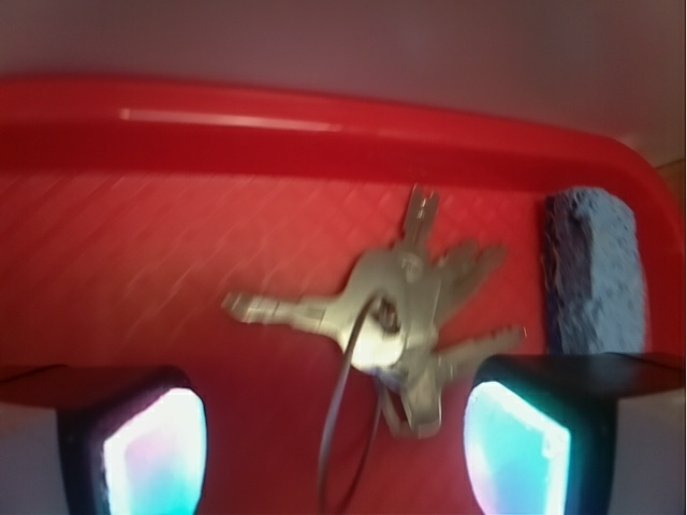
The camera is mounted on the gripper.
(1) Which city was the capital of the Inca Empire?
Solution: Cusco
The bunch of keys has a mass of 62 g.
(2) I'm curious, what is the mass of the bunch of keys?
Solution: 62 g
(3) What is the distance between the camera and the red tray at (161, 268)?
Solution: Its depth is about 10.0cm.
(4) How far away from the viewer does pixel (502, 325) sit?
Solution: The depth is 12.8cm.
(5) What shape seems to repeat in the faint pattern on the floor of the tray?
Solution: Diamonds
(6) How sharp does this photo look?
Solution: Soft and somewhat blurry
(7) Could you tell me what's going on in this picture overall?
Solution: A bunch of silver keys fanned out on a loop of cord or wire lies in a red tray. A rough blue-grey block sits near the tray's right side. Two gripper fingers with brightly glowing tips reach in from the bottom corners.
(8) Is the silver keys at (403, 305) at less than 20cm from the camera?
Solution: Yes.
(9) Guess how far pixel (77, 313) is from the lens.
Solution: I'd estimate 9.2cm.
